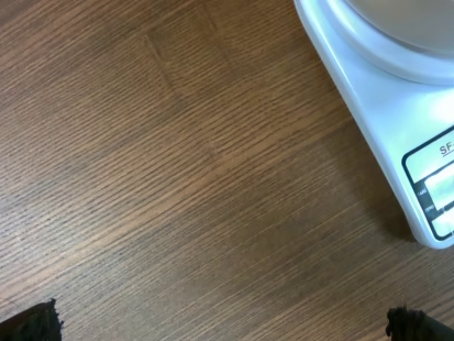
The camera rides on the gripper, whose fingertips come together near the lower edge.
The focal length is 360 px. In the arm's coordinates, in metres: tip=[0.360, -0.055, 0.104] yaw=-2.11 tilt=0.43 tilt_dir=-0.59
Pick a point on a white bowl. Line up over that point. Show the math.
White bowl: pixel (449, 26)
Where the gripper would land: (228, 252)
Error right in the picture ~ 0.075 m
Error up in the picture ~ 0.093 m
Picture right, in the arm's axes = (cos(yaw), sin(yaw)) = (cos(-2.11), sin(-2.11)) = (-0.513, -0.858)
Picture up, in the arm's axes = (-sin(yaw), cos(yaw)) = (0.858, -0.513)
Move = error right * picture right + error up * picture up = 0.075 * (-0.513, -0.858) + 0.093 * (0.858, -0.513) = (0.041, -0.112) m
Target = tip + move = (0.360, -0.055) + (0.041, -0.112) = (0.401, -0.167) m
Distance to move = sqrt(0.041**2 + (-0.112)**2) = 0.119 m
Lined up before the move (within 0.02 m)? 0.119 >= 0.02, so no
